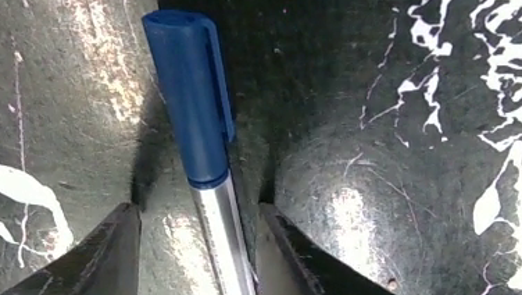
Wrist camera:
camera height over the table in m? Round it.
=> It's 0.11 m up.
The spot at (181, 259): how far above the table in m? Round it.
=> Its height is 0.00 m.
